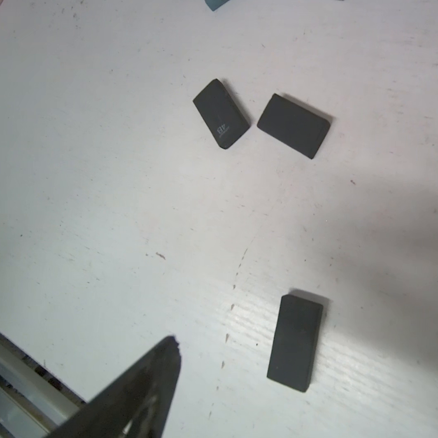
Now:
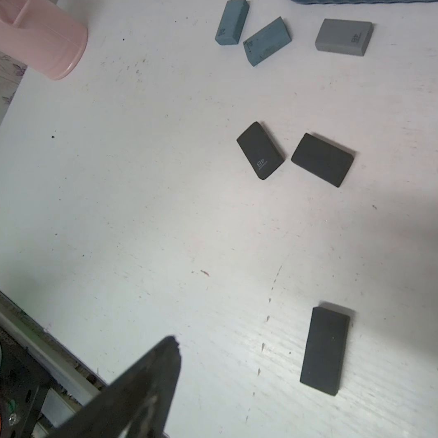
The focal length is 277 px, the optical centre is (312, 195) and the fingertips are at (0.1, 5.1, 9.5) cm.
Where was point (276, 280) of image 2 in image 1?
[241, 265]
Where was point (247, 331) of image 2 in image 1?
[209, 321]
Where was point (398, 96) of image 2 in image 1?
[383, 51]
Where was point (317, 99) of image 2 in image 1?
[288, 53]
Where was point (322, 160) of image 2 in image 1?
[293, 126]
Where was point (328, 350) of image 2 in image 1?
[298, 344]
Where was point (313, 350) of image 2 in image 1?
[282, 342]
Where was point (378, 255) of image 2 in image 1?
[356, 238]
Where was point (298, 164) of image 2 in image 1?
[266, 131]
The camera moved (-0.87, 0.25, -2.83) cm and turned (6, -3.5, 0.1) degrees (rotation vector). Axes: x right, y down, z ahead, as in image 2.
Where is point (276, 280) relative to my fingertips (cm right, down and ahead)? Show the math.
Same point in image 1: (241, 265)
Lens distortion: small
With the camera's turn undone = (241, 265) rotated by (-6, 3.5, -0.1) degrees = (257, 296)
Parallax in x = 257 - 276 = -19 px
Pixels from centre = 257 - 312 = -55 px
Depth = (focal length * move right - pixels from centre * move ahead) / parallax = (277 * (-0.87) - (-55) * (-2.83)) / (-19) = (-240.99 - 155.65) / (-19) = -396.64 / (-19) = 20.9 cm
Right of the camera ≈ -2.8 cm
Down from the camera ≈ 6.0 cm
Offset = (right, down, depth) - fingertips = (-2.8, 6.0, 20.9) - (0.1, 5.1, 9.5) = (-2.9, 0.9, 11.4) cm
Between the fingers? no
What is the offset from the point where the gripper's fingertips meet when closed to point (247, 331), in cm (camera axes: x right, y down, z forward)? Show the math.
Same point in image 1: (209, 321)
Lens distortion: small
With the camera's turn undone = (209, 321) rotated by (-6, 3.5, -0.1) degrees = (223, 355)
Parallax in x = 223 - 247 = -24 px
Pixels from centre = 223 - 312 = -89 px
Depth = (focal length * move right - pixels from centre * move ahead) / parallax = (277 * (-0.87) - (-89) * (-2.83)) / (-24) = (-240.99 - 251.87) / (-24) = -492.86 / (-24) = 20.5 cm
Right of the camera ≈ -4.9 cm
Down from the camera ≈ 9.4 cm
Offset = (right, down, depth) - fingertips = (-4.9, 9.4, 20.5) - (0.1, 5.1, 9.5) = (-5.0, 4.3, 11.0) cm
Between the fingers? no
